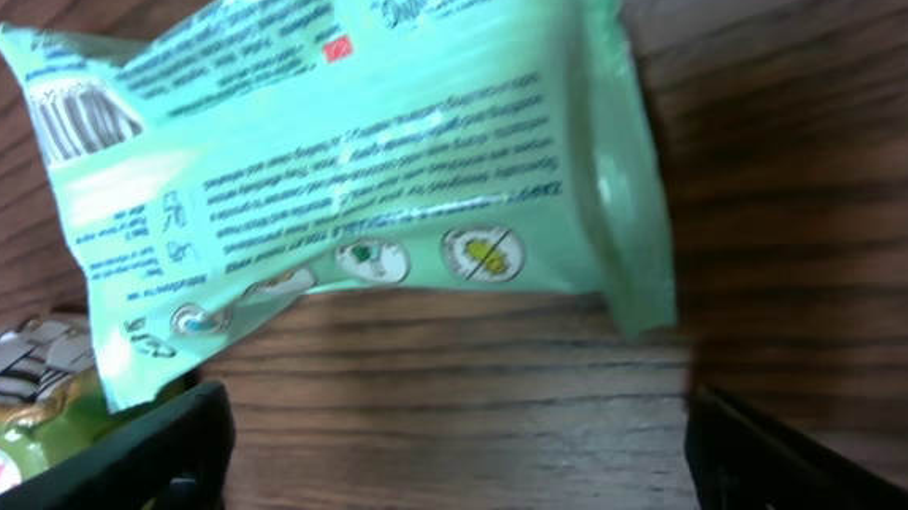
Between the green packet at (371,130) and the printed barcode at (83,122), which lies closer to the gripper fingers?
Answer: the green packet
